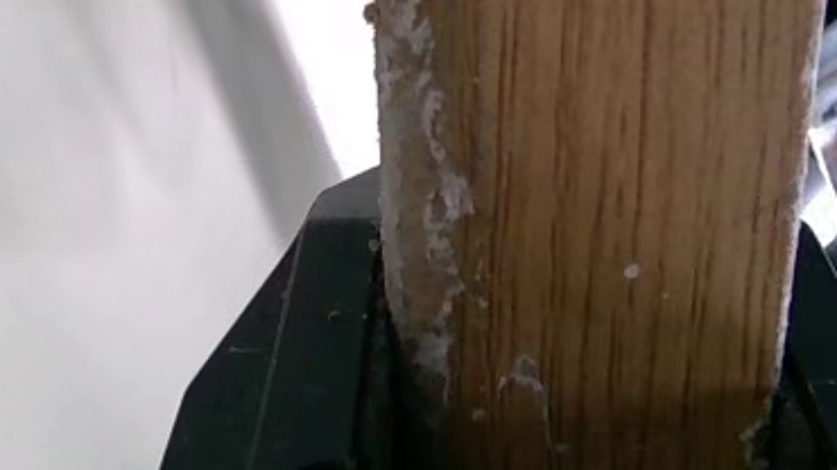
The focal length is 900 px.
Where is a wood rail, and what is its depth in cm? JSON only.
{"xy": [602, 37], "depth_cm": 5.8}
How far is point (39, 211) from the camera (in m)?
0.18
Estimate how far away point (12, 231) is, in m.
0.17
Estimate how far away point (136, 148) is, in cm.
22.0
